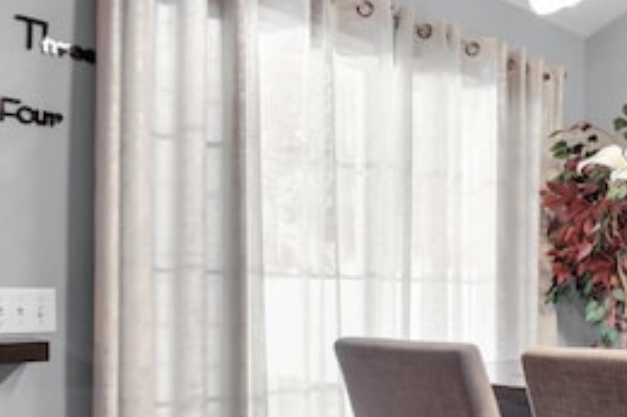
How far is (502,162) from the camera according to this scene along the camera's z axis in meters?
3.10

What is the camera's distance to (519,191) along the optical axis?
3127 millimetres

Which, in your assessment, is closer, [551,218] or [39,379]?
[39,379]

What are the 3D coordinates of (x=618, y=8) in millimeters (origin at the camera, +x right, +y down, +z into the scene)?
(1426, -930, 3473)

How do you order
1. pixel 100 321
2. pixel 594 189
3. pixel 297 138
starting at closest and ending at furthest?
pixel 100 321
pixel 297 138
pixel 594 189

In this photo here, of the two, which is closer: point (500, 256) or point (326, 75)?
point (326, 75)

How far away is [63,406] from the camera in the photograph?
6.70ft

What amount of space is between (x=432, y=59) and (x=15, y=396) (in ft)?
5.98

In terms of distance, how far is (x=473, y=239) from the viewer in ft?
9.81

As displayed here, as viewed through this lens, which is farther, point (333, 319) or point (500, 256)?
point (500, 256)

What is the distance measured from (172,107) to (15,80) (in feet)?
1.25

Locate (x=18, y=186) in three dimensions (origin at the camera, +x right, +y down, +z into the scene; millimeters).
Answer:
(-708, -38, 2051)

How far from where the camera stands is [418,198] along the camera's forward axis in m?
2.82

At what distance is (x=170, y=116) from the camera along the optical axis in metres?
2.26

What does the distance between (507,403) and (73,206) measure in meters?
1.23

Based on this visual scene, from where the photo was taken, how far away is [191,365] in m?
2.13

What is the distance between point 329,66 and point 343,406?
3.66ft

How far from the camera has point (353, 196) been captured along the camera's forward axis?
8.64ft

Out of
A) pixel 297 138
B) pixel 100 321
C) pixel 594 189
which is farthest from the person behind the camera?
pixel 594 189

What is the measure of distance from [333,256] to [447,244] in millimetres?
559

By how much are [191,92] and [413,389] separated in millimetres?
1116

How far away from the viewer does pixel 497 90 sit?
10.1ft

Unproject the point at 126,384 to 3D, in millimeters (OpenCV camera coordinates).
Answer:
(-468, 460, 2009)
